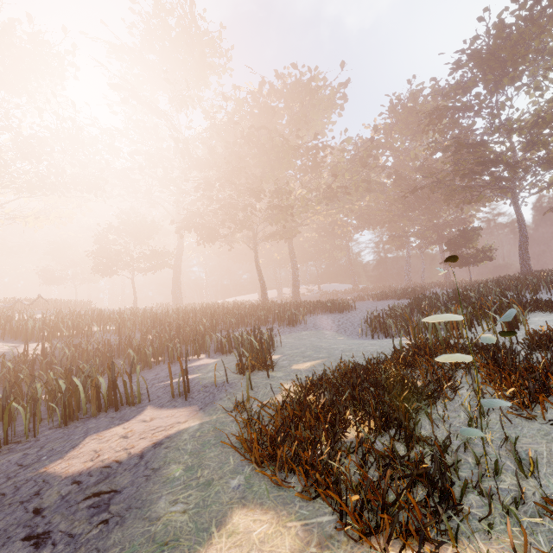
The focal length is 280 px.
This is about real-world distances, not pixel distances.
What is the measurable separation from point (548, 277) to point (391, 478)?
22.5 m

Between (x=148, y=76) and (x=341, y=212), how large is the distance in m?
35.2

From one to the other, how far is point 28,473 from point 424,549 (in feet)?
18.7

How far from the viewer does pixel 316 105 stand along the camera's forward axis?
131 feet

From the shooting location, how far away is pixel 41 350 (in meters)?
13.2

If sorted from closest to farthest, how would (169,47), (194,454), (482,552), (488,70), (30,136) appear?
(482,552), (194,454), (30,136), (488,70), (169,47)

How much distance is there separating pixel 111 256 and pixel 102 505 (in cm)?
3483

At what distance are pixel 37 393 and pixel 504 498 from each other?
1018 centimetres

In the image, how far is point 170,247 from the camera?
6212 centimetres

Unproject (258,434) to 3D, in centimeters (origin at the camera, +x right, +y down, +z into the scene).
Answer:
(-29, 255, 447)

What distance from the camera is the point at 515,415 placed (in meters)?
3.87

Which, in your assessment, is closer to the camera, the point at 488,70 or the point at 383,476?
the point at 383,476

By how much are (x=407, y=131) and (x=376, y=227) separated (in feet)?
66.5

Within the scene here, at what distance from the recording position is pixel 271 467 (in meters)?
3.66

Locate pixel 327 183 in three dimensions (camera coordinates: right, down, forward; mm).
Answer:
(7398, -13595, 40469)

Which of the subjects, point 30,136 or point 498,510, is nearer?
point 498,510

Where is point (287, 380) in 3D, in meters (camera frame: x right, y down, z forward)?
(0.28, 2.75, 7.29)

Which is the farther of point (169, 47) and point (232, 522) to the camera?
point (169, 47)

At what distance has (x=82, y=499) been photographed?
3529mm

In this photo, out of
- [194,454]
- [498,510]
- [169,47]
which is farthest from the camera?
[169,47]

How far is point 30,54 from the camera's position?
26.6 m

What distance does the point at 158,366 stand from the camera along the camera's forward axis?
12.1 m

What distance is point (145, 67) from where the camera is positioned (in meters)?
35.5
